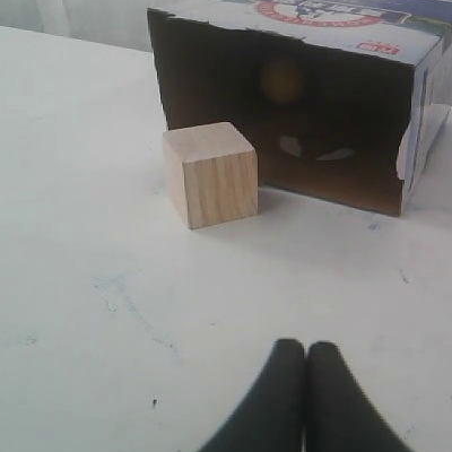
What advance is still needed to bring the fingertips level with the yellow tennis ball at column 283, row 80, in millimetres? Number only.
367
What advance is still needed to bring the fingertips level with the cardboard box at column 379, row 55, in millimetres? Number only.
331
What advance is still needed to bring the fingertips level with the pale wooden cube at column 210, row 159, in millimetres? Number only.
316
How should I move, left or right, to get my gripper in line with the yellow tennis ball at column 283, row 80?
left
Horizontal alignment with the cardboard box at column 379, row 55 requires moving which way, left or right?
right
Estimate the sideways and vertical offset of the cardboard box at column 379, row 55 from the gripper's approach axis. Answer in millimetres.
right 58 and up 52
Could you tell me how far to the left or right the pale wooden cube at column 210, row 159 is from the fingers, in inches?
left 2.7
